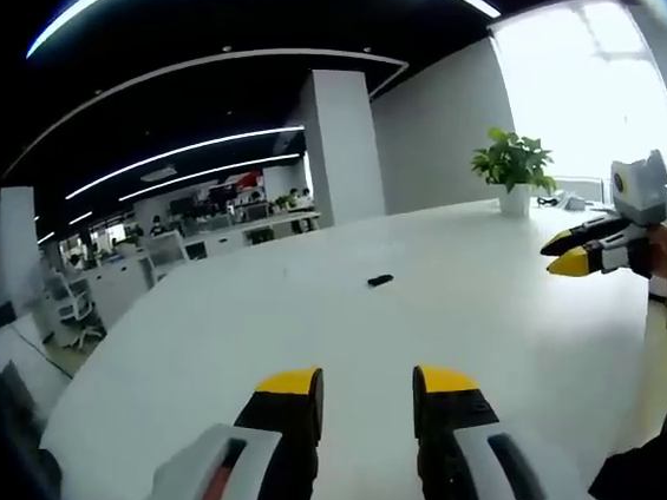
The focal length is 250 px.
distance from camera to point [361, 178]? I need it in meters. Number only.
=> 3.116
Identify the one closer to the camera: point [553, 227] or point [303, 181].
=> point [553, 227]
Could you tell me how far apart point [553, 227] and point [344, 232] really are? I need it in meters. Number only.
=> 0.717
